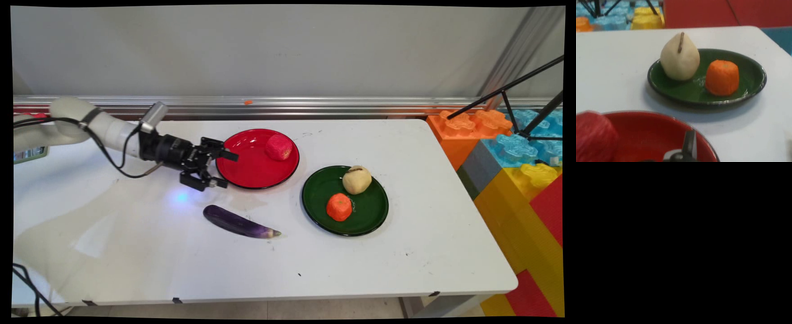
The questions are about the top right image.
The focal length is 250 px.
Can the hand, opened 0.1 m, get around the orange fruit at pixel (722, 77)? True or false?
True.
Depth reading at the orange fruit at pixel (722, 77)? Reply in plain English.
I'd say 0.439 m.
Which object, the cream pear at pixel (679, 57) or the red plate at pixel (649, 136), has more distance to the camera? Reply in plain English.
The cream pear is farther.
